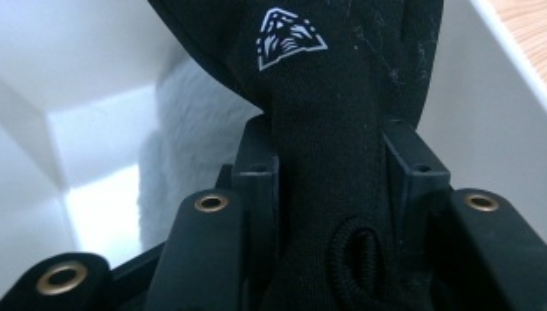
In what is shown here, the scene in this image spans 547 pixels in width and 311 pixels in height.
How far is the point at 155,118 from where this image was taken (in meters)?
0.268

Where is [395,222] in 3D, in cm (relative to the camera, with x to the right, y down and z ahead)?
(2.8, 1.5, 8.6)

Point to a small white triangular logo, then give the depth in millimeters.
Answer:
(290, 37), 96 millimeters

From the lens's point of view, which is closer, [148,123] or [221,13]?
[221,13]

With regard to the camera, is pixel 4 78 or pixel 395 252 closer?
pixel 395 252

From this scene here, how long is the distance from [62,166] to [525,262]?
0.263 meters

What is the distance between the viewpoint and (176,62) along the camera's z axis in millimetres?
266

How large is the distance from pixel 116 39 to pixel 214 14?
0.153 m

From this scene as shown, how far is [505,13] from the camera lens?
1.068 ft

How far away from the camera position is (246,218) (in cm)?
7.8

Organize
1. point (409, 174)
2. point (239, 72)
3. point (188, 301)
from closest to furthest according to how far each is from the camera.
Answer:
point (188, 301) < point (409, 174) < point (239, 72)

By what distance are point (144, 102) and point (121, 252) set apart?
0.101 meters

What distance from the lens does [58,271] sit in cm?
6.5

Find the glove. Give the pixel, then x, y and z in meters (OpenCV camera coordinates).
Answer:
(321,116), at (0.011, -0.009, 0.089)

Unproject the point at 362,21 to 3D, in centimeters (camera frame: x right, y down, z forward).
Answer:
(2.5, -3.8, 10.7)

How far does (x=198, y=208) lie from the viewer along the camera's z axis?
0.077 metres

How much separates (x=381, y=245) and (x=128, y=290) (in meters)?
0.050

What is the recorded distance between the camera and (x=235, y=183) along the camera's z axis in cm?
8.3

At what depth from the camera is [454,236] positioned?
70 mm
